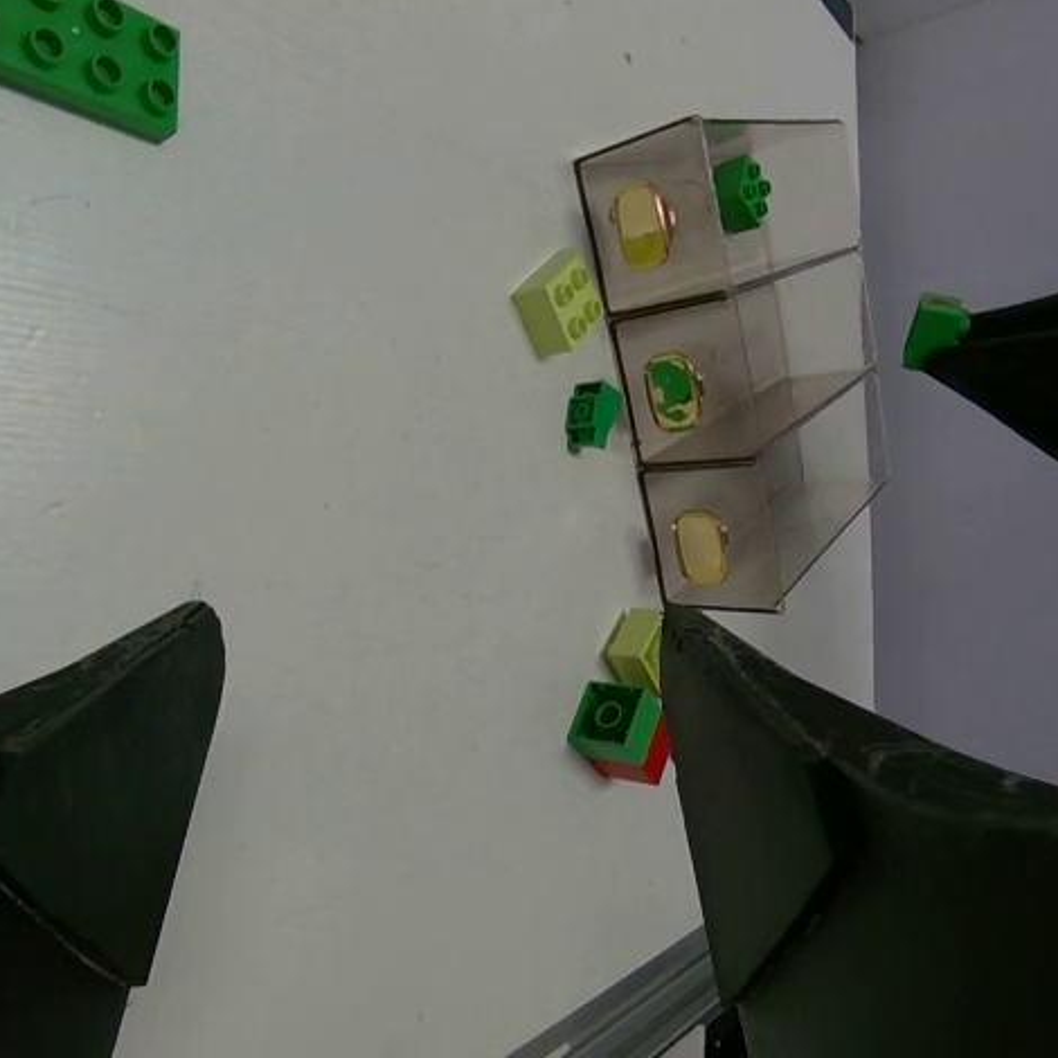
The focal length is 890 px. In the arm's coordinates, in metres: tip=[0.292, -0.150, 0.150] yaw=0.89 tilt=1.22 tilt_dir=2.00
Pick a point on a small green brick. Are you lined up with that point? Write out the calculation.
Small green brick: at (559, 302)
Where the gripper would land if lowered straight down: (55, 624)
Offset right in the image ≈ 0.195 m
Offset up in the image ≈ 0.139 m
Image right, in the arm's axes = (cos(yaw), sin(yaw)) = (cos(0.89), sin(0.89)) = (0.629, 0.777)
Image up, in the arm's axes = (-sin(yaw), cos(yaw)) = (-0.777, 0.629)
Move = offset right * image right + offset up * image up = 0.195 * (0.629, 0.777) + 0.139 * (-0.777, 0.629) = (0.015, 0.239) m
Goal = tip + move = (0.292, -0.150) + (0.015, 0.239) = (0.307, 0.089) m
Distance to move = sqrt(0.015^2 + 0.239^2) = 0.239 m
Lined up (within 0.02 m)? 0.239 >= 0.02, so no
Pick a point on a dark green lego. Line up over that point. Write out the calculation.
Dark green lego: at (52, 39)
Where the gripper would land if lowered straight down: (55, 624)
Offset right in the image ≈ -0.018 m
Offset up in the image ≈ 0.151 m
Image right, in the arm's axes = (cos(yaw), sin(yaw)) = (cos(0.89), sin(0.89)) = (0.629, 0.777)
Image up, in the arm's axes = (-sin(yaw), cos(yaw)) = (-0.777, 0.629)
Move = offset right * image right + offset up * image up = -0.018 * (0.629, 0.777) + 0.151 * (-0.777, 0.629) = (-0.129, 0.081) m
Goal = tip + move = (0.292, -0.150) + (-0.129, 0.081) = (0.163, -0.069) m
Distance to move = sqrt((-0.129)^2 + 0.081^2) = 0.152 m
Already lined up (within 0.02 m)? 0.152 >= 0.02, so no
